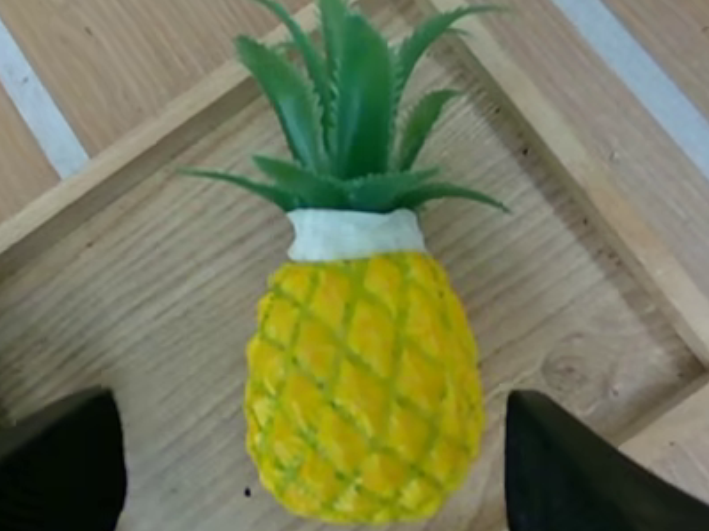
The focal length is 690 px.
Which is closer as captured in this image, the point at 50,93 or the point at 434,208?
the point at 434,208

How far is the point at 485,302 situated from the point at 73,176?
129 mm

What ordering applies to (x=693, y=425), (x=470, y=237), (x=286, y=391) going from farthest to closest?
(x=470, y=237) → (x=693, y=425) → (x=286, y=391)

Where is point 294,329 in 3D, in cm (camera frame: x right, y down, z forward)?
(-1.3, 1.4, 15.3)

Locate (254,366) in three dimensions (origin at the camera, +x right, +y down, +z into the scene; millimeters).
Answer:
(-22, 23, 160)

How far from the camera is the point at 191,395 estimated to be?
213mm

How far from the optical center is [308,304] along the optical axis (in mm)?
154

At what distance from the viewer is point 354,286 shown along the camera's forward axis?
15.3 cm

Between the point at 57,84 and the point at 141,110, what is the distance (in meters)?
0.033

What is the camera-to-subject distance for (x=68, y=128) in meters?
0.240

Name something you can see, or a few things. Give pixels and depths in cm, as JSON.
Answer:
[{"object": "wooden tray", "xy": [175, 318], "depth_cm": 21.6}]

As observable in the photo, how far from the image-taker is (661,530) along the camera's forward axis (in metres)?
0.069

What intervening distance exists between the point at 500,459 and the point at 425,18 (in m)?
0.135

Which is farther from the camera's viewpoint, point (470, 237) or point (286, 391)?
point (470, 237)

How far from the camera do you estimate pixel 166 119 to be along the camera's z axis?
207mm

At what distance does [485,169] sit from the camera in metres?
0.206

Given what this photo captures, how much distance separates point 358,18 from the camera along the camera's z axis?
5.73 inches

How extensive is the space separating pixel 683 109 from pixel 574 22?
44 mm
